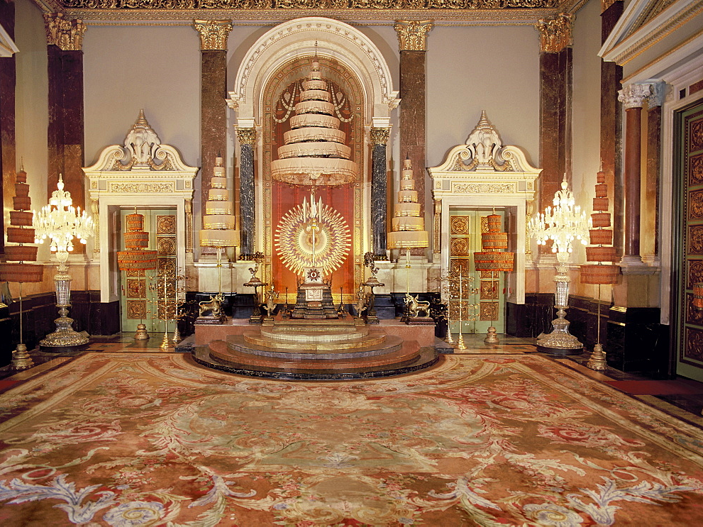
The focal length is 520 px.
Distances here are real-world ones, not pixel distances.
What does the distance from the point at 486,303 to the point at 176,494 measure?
23.0ft

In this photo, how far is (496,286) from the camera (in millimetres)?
9018

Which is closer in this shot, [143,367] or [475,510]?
[475,510]

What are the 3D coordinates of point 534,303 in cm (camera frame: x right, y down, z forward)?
(302, 67, 854)

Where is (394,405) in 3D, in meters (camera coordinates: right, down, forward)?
(0.38, 1.25, 4.58)

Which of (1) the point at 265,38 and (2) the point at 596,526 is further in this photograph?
(1) the point at 265,38

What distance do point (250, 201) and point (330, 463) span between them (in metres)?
5.85

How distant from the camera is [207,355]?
6.53 meters

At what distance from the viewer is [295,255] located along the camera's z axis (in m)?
8.05

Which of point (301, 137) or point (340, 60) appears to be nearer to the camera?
point (301, 137)

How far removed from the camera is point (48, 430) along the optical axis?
391 cm

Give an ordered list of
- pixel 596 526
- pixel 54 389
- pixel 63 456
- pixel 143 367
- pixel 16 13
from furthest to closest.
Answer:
pixel 16 13, pixel 143 367, pixel 54 389, pixel 63 456, pixel 596 526

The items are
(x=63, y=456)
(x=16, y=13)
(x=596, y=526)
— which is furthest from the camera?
(x=16, y=13)

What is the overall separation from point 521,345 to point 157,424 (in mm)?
5534

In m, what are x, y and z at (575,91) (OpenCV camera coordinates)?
(3.56, -2.73, 8.23)

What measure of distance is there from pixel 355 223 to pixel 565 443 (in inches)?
226

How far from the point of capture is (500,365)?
20.4 ft

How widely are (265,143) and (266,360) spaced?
436cm

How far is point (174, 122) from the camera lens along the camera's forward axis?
862 cm

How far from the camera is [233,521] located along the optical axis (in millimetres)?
2616

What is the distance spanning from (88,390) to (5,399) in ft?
2.21

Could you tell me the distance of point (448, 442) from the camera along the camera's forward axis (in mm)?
3686

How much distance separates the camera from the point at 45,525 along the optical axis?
258cm
